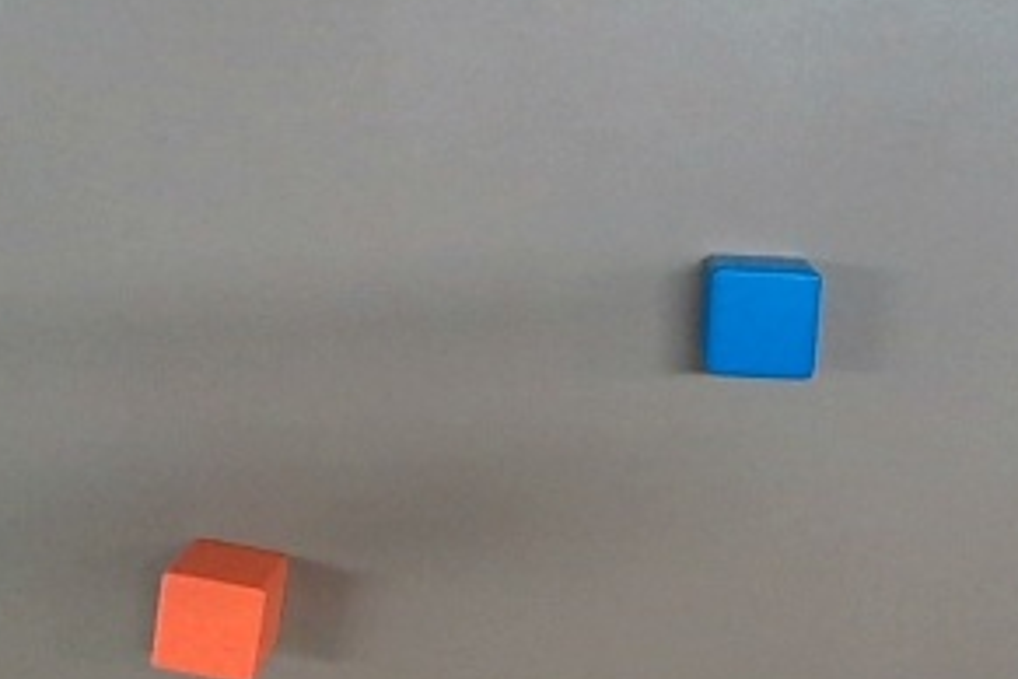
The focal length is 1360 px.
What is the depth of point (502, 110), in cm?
64.2
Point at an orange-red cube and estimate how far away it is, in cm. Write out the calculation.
Pixel: (222, 589)
Edges: (207, 677), (231, 543)
Span in pixels = √((231 - 207)² + (677 - 543)²) = 136 px
Physical span ≈ 6.5 cm
Depth = focal length × physical span / span in pixels = 1360 × 6.5 / 136 = 65.0 cm
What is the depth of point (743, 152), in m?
0.644
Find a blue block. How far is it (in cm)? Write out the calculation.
Pixel: (760, 299)
Edges: (762, 257), (762, 376)
Span in pixels = 376 - 257 = 119 px
Physical span ≈ 5.4 cm
Depth = focal length × physical span / span in pixels = 1360 × 5.4 / 119 = 61.7 cm
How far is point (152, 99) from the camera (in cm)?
64.2
